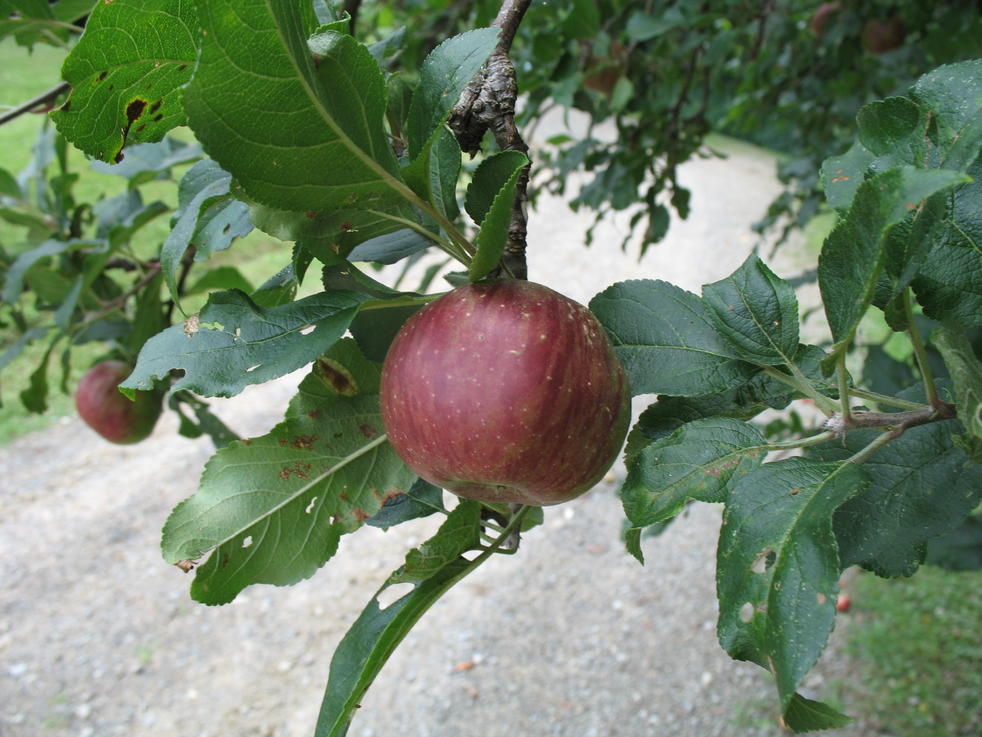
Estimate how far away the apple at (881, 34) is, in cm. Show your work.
Edges: (862, 34), (905, 34)
Actual size ≈ 5.2 cm
Apparent size = 905 − 862 = 43 px
Focal length ≈ 860 px
Depth = focal length × actual size ÷ apparent size = 860 × 5.2 ÷ 43 = 104.0 cm
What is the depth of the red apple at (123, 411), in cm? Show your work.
Edges: (84, 375), (152, 430)
Actual size ≈ 7.0 cm
Apparent size = √((152 − 84)² + (430 − 375)²) = 87 px
Depth = focal length × actual size ÷ apparent size = 860 × 7.0 ÷ 87 = 69.2 cm
